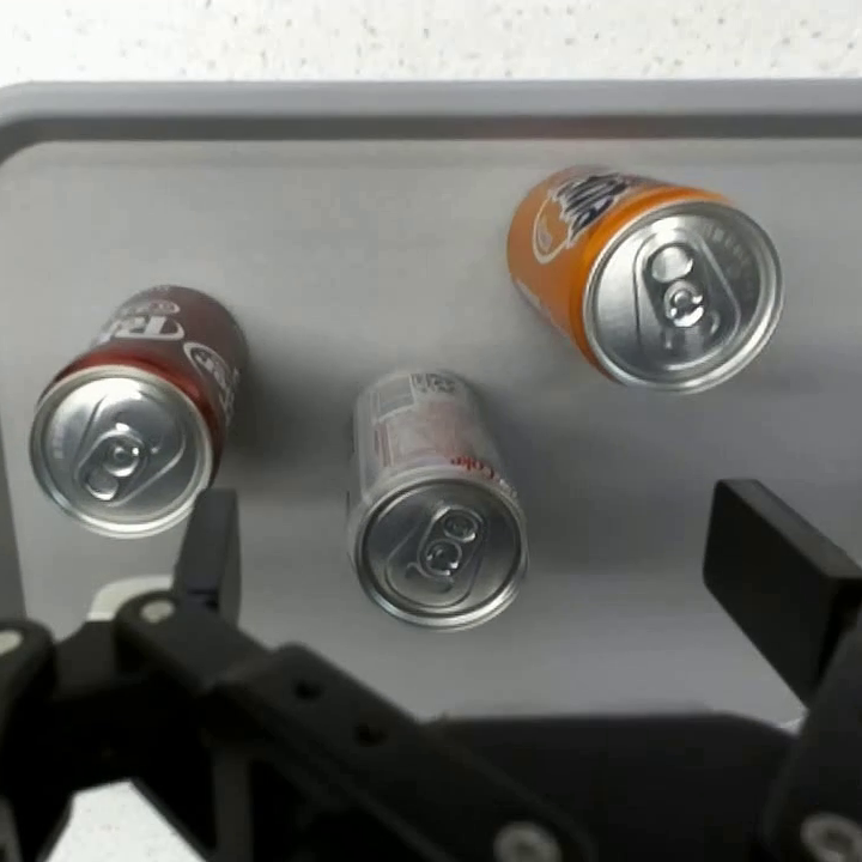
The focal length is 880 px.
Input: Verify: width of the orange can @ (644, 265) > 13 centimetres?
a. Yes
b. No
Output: b
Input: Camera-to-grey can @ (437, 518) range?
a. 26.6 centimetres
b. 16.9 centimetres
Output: a
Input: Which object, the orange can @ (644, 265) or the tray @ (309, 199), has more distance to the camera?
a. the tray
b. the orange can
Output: a
